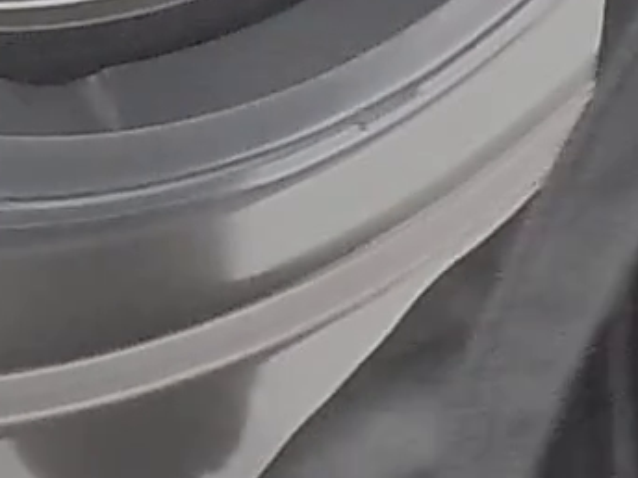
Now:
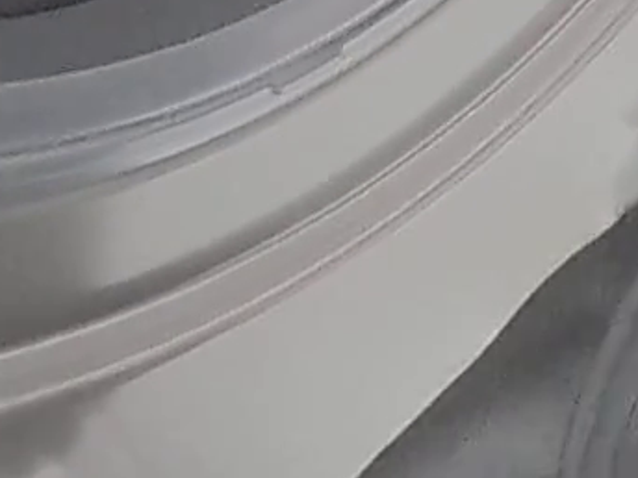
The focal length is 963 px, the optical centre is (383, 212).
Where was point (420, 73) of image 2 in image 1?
[496, 99]
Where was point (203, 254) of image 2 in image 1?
[302, 263]
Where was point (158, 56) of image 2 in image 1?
[264, 95]
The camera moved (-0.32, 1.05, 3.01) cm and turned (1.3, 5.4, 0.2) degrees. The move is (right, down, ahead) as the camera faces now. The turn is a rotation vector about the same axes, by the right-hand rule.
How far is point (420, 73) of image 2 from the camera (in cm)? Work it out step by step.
Same point in image 1: (496, 99)
Lens distortion: small
Corrected for the turn = (496, 99) rotated by (-1.3, -5.4, -0.2) degrees = (404, 122)
Shift in y = 122 - 73 = 49 px
Pixels from centre = 122 - 212 = -90 px
Depth = (focal length * move down - pixels from centre * move ahead) / shift = (963 * 1.05 - (-90) * 3.01) / 49 = (1011.15 - (-270.9)) / 49 = 1282.05 / 49 = 26.2 cm
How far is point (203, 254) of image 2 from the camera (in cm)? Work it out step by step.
Same point in image 1: (302, 263)
Lens distortion: small
Corrected for the turn = (302, 263) rotated by (-1.3, -5.4, -0.2) degrees = (210, 286)
Shift in y = 286 - 254 = 32 px
Pixels from centre = 286 - 212 = 74 px
Depth = (focal length * move down - pixels from centre * move ahead) / shift = (963 * 1.05 - 74 * 3.01) / 32 = (1011.15 - 222.74) / 32 = 788.41 / 32 = 24.6 cm
